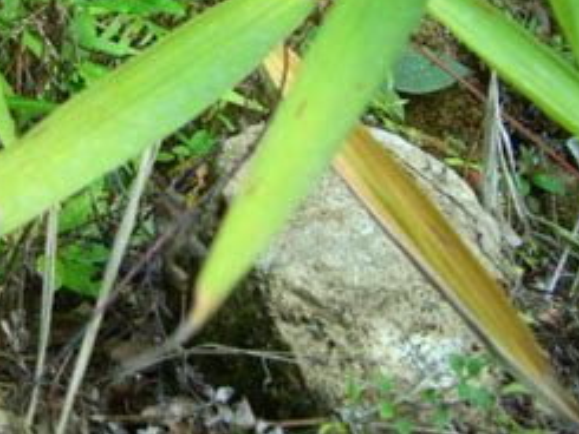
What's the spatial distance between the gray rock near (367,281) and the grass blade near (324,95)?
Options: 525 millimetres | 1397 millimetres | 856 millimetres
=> 525 millimetres
